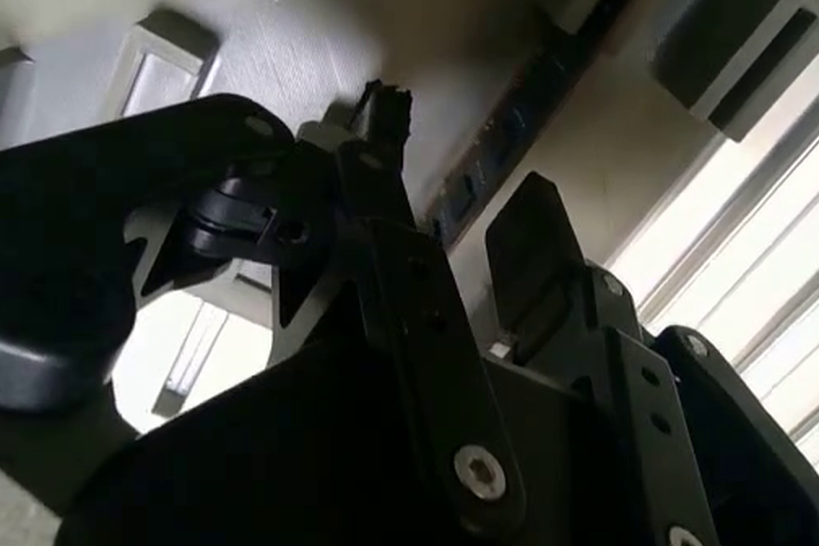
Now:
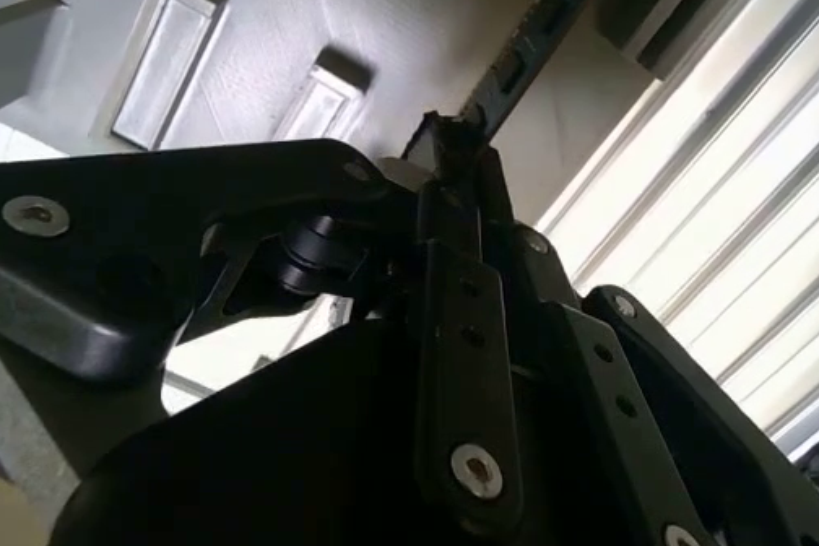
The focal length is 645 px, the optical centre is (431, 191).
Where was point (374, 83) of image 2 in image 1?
hidden
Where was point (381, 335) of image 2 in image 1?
on the gripper
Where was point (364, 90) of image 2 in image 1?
hidden
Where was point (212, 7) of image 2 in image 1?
[198, 63]
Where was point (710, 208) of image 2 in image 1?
[777, 269]
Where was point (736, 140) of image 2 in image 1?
[810, 194]
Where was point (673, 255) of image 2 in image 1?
[732, 320]
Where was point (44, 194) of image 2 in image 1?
on the gripper
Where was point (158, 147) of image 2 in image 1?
hidden
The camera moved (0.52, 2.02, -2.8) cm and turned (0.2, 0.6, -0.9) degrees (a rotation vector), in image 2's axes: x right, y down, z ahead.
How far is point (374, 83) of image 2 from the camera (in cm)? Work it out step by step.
Match in image 1: hidden, so can't triangulate
Estimated depth ≈ 19.4 cm
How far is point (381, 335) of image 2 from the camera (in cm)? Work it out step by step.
Match in image 1: it moves with the camera, so can't triangulate
Estimated depth ≈ 8.7 cm
